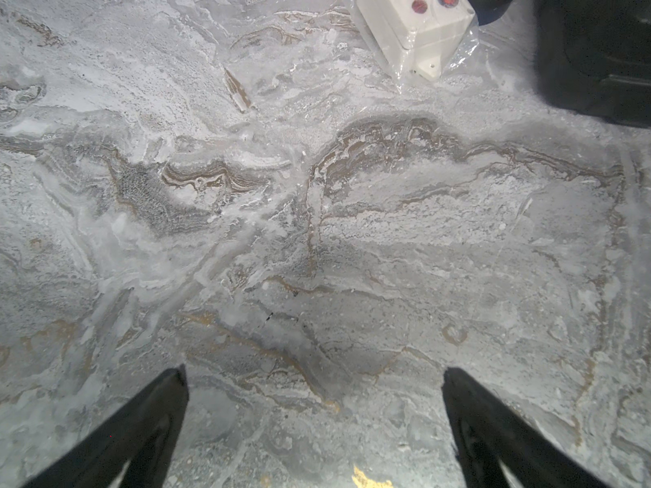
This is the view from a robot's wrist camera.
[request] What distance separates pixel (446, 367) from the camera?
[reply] About 17 cm
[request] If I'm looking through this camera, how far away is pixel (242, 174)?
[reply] About 21 cm
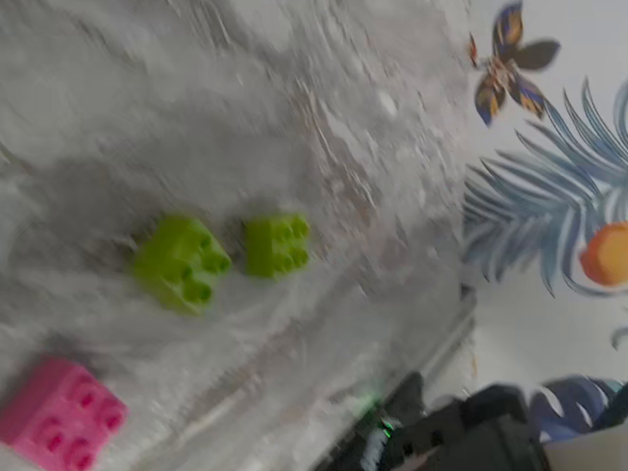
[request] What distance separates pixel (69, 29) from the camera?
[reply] About 21 cm
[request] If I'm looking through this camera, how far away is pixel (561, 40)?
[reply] About 57 cm
